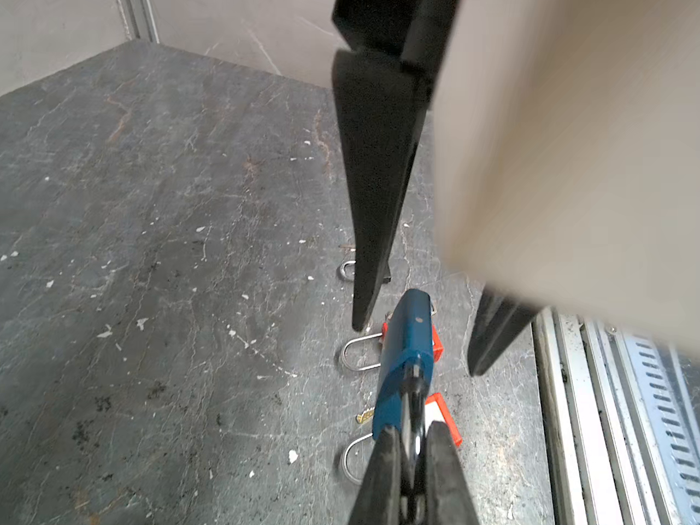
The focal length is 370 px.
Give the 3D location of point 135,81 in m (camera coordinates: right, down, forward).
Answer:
(-0.323, -0.263, 0.621)

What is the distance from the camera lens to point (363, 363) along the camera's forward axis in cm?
33.0

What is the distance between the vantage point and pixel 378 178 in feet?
0.307

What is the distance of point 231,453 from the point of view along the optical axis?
11.18 inches

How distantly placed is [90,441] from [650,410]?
0.448 m

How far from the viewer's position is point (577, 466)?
28.4 centimetres

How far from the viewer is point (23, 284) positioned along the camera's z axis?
368 mm

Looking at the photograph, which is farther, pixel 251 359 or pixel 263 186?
pixel 263 186

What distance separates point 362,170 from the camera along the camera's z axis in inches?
3.69

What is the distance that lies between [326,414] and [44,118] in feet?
1.690

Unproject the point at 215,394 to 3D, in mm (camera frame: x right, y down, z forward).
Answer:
(-99, 93, 310)

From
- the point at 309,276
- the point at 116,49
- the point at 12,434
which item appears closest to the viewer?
the point at 12,434

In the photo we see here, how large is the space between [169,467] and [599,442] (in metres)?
0.329

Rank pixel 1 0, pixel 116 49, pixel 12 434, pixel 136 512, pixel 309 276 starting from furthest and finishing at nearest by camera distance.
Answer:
pixel 116 49 > pixel 1 0 > pixel 309 276 > pixel 12 434 > pixel 136 512

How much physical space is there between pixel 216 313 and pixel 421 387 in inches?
11.57

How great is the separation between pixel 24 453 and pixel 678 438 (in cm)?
49.6

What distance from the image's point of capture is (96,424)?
11.64 inches

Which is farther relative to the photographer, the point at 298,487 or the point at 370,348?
the point at 370,348

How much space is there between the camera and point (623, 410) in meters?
0.305

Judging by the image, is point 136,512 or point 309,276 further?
point 309,276

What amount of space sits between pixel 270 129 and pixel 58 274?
0.308 meters

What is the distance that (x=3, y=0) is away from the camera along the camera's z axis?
552 mm

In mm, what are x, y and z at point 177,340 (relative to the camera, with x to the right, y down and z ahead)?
(-138, 59, 340)
